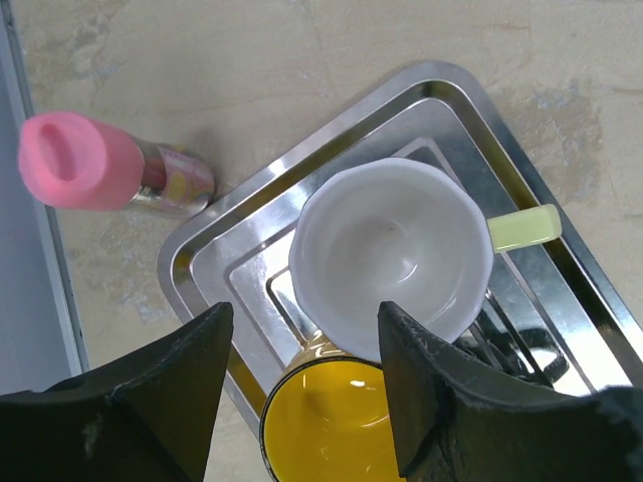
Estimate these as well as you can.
Seen from the camera, the yellow cup seen at 325,429 lies at a depth of 10.1 inches.
The pink-capped bottle seen at 81,163 is roughly 1.5 inches across.
A straight line from the yellow cup seen at 325,429 to the pink-capped bottle seen at 81,163 would be 8.2 inches long.
